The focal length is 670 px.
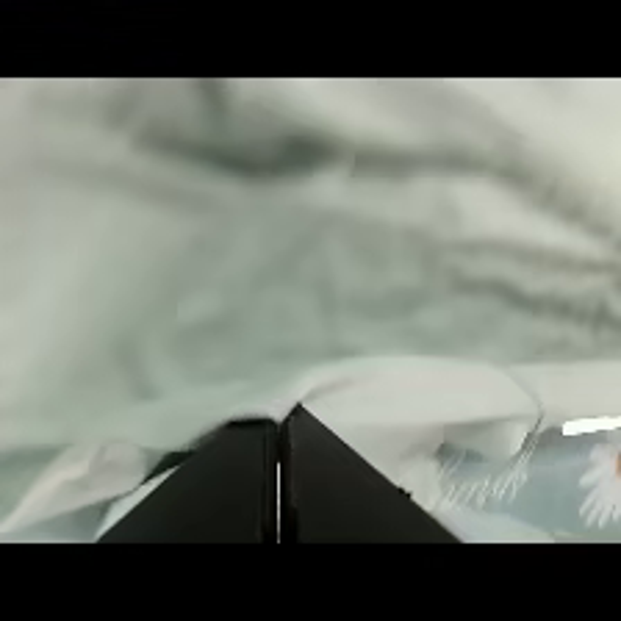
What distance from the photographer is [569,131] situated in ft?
1.007

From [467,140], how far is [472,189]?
0.081 feet

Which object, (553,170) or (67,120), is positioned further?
(553,170)

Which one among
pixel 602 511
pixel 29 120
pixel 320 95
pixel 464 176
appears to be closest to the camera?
pixel 29 120

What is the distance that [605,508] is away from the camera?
46.6cm

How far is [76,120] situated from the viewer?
7.55 inches

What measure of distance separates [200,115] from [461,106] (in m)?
0.114

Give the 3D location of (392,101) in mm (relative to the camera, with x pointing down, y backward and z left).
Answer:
(-82, -247, -38)

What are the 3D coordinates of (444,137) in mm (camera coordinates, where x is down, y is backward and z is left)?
(-74, -268, -63)

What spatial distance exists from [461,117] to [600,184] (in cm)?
10.7

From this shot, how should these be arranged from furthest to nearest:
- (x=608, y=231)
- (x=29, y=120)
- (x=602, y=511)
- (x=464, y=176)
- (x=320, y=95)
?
(x=602, y=511) → (x=608, y=231) → (x=464, y=176) → (x=320, y=95) → (x=29, y=120)

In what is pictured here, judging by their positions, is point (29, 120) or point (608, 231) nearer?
point (29, 120)

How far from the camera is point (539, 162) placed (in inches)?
11.95

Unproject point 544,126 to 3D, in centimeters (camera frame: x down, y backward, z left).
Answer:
(-8.7, -29.6, -11.4)

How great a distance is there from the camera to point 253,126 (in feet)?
0.731

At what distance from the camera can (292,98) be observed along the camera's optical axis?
0.736 feet

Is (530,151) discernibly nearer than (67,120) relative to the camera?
No

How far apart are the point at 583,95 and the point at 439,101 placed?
0.290 ft

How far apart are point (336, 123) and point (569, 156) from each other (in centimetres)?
13.8

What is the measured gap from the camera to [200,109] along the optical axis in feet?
0.688

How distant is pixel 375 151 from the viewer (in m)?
0.254

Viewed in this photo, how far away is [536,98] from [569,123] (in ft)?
0.094

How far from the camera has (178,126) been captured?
0.209 m
